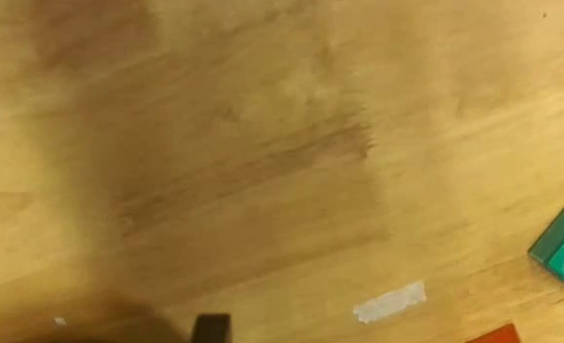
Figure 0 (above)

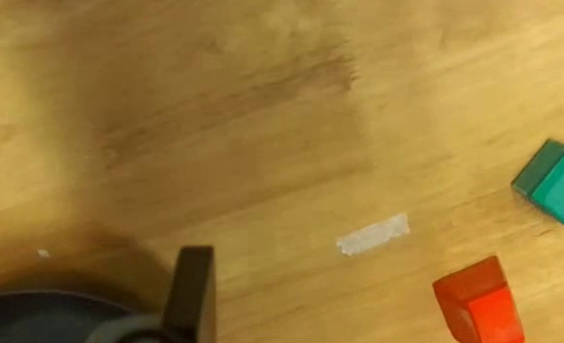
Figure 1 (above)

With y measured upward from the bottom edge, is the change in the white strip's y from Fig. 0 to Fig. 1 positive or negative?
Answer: Positive.
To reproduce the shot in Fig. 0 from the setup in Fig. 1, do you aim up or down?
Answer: Up.
